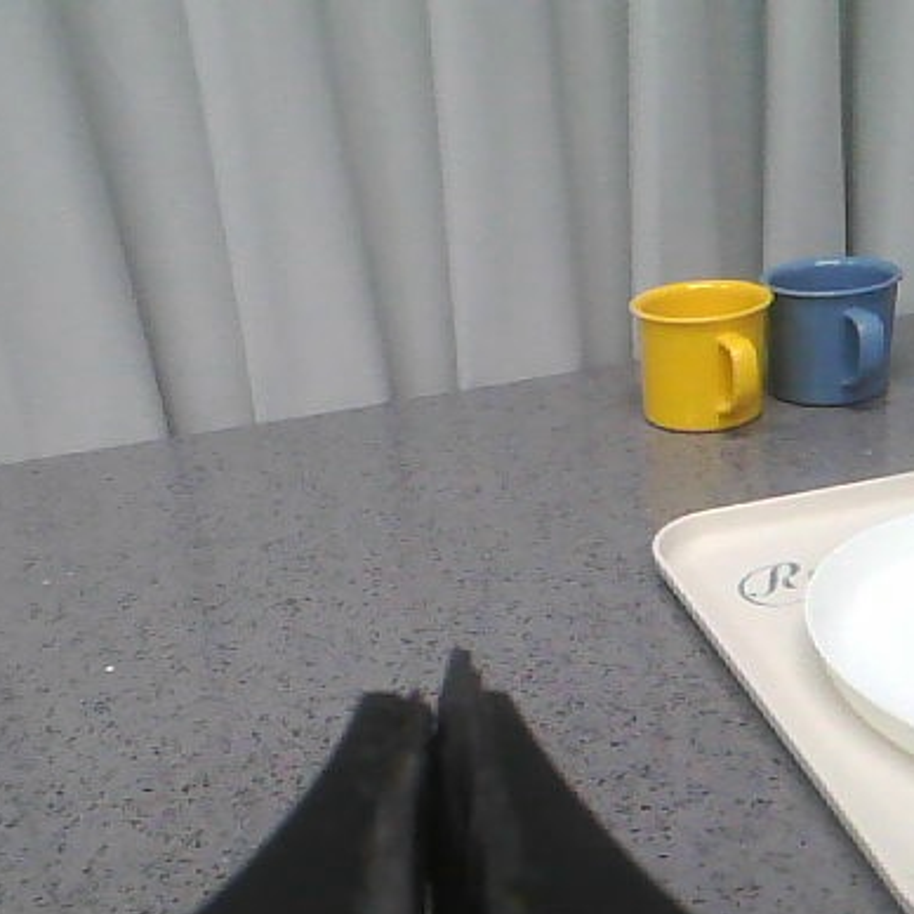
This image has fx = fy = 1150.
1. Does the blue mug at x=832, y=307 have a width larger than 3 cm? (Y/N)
Y.
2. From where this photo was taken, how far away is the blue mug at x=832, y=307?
0.628 m.
